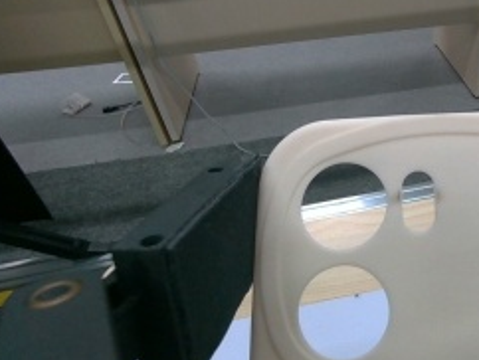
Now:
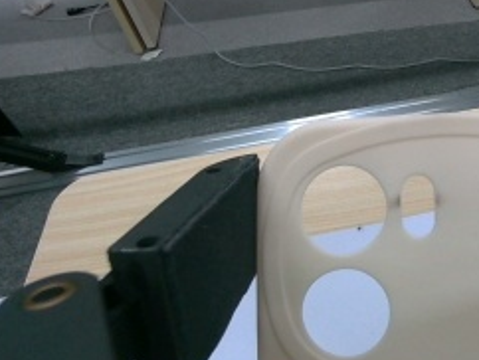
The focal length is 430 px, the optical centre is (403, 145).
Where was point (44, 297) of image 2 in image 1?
on the gripper
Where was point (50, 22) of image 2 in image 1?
[87, 120]
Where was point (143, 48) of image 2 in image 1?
[168, 141]
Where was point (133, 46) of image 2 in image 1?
[159, 139]
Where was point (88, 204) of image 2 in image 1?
hidden
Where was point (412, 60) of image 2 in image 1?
hidden
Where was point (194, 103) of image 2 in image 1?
hidden
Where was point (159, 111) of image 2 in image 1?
hidden
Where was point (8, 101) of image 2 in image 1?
[41, 193]
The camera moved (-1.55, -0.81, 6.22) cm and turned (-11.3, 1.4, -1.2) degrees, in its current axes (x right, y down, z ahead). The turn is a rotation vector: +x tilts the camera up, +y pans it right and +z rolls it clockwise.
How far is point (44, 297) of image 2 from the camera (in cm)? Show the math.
Match in image 1: it moves with the camera, so can't triangulate
Depth ≈ 5.9 cm
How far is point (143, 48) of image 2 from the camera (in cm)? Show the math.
Match in image 1: (168, 141)
Lens distortion: small
Without the rotation = (168, 141) rotated by (11.3, -1.4, 1.2) degrees = (150, 49)
Disparity in x = 150 - 143 = 7 px, too small to triangulate
Depth ≈ 139.7 cm
